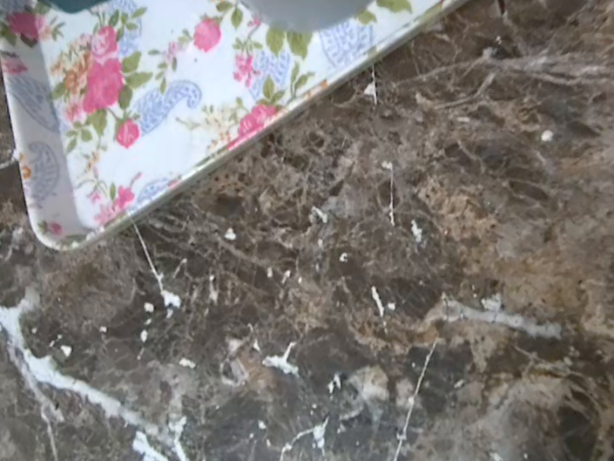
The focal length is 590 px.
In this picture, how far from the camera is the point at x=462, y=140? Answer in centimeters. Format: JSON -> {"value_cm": 20.8}
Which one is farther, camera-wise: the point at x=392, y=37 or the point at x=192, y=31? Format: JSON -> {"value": "point at x=192, y=31"}
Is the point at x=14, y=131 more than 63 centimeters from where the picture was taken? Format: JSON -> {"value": false}
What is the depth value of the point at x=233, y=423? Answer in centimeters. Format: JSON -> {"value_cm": 23.0}
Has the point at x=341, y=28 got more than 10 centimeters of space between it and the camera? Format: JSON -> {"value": true}
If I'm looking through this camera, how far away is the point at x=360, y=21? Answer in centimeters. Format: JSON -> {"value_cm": 23.7}
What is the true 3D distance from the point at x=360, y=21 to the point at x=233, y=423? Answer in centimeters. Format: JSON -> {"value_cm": 15.3}
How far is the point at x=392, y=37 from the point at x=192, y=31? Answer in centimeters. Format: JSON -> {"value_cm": 10.4}
